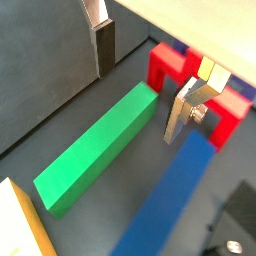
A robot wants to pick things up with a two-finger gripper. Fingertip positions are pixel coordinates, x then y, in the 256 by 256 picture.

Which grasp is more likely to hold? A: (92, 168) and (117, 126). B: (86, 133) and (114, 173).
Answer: B

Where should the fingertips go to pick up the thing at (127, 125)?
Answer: [[90, 125], [118, 175]]

